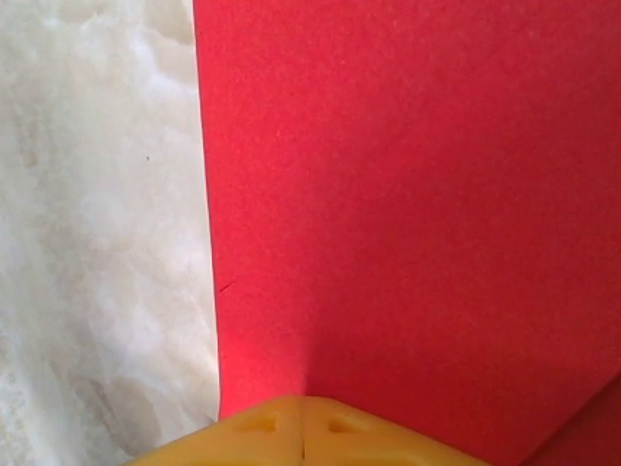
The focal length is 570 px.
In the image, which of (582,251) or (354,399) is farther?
(354,399)

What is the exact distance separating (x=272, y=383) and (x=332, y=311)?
2.4 centimetres

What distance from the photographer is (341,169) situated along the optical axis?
75 millimetres

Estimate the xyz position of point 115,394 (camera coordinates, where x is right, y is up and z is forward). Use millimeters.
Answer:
(-53, -44, 156)

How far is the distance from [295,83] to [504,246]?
0.04 metres

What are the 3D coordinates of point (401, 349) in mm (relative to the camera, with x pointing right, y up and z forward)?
(12, -16, 78)

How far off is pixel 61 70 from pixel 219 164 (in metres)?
0.06

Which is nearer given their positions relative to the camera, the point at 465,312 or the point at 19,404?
the point at 465,312

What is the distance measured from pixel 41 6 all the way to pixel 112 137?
3.7cm

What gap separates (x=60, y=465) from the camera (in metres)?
0.22

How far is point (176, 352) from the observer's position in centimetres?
12.4

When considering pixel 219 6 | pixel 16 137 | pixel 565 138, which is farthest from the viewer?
pixel 16 137

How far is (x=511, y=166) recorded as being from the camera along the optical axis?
5.9 centimetres

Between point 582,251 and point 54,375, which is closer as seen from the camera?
point 582,251

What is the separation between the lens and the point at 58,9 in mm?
120

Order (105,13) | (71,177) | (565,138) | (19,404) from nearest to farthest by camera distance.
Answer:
(565,138)
(105,13)
(71,177)
(19,404)

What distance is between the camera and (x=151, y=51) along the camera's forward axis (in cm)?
9.9

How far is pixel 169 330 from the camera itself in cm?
12.3

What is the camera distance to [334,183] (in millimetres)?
77

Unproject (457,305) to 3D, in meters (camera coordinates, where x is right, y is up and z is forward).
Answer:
(0.018, -0.009, 0.069)

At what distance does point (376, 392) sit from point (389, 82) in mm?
44

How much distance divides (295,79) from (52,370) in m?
0.16

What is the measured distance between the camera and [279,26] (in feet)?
0.25
